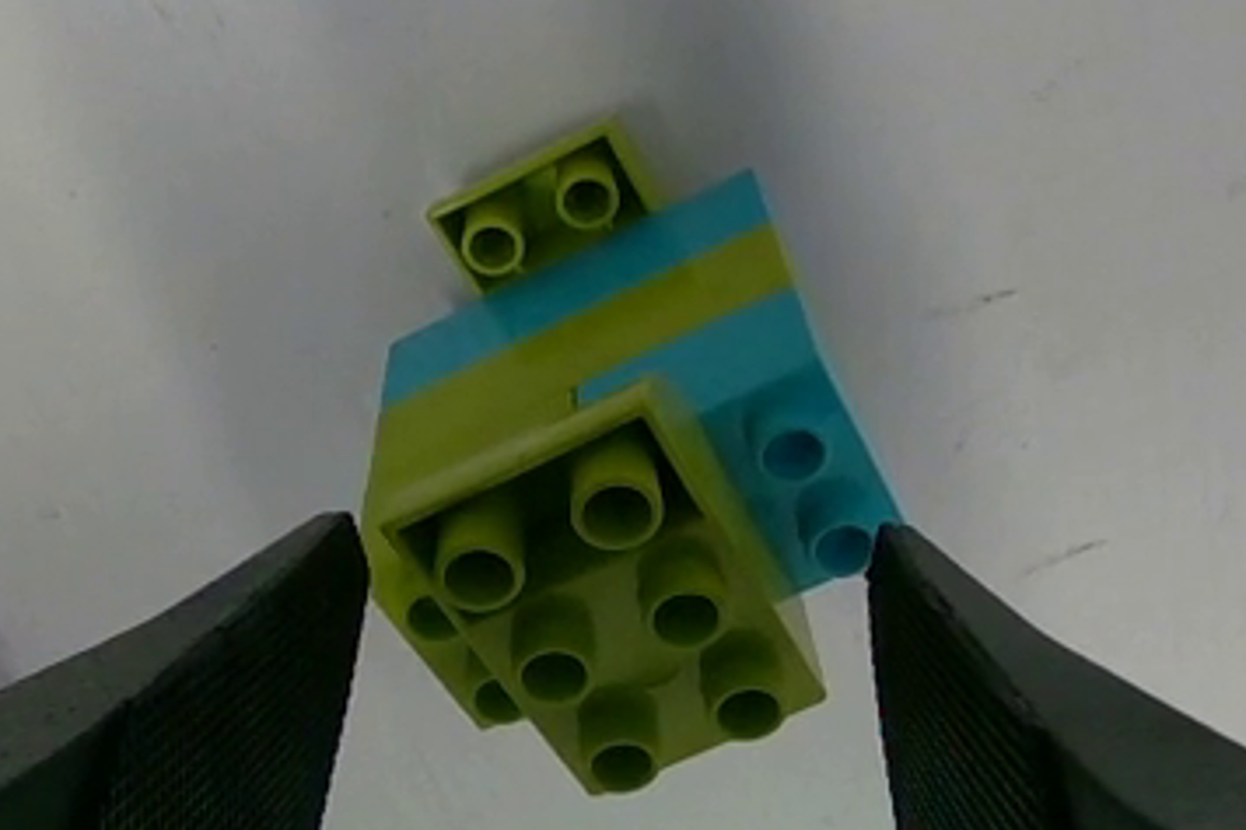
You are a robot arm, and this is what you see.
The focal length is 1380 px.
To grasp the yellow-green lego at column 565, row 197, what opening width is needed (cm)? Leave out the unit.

1.7

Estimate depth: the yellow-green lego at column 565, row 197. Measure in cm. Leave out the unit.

21.9

